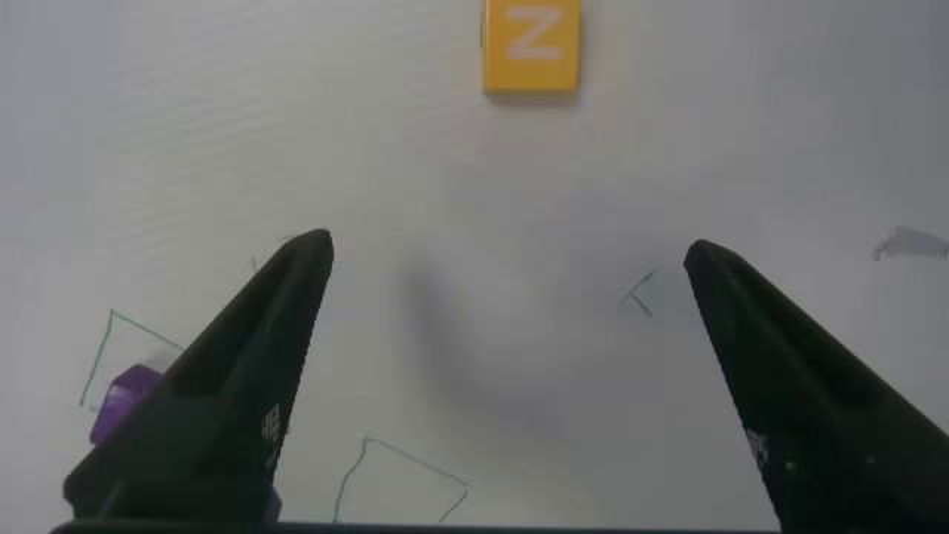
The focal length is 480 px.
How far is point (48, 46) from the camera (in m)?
0.157
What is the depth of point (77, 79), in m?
0.160
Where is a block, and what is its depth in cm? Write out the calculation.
Pixel: (531, 27)
Edge pixels: (484, 46), (579, 46)
Size in pixels = 579 - 484 = 95 px
Physical size: about 2.9 cm
Distance = focal length * physical size / size in pixels = 480 * 2.9 / 95 = 14.7 cm
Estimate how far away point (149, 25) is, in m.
0.156
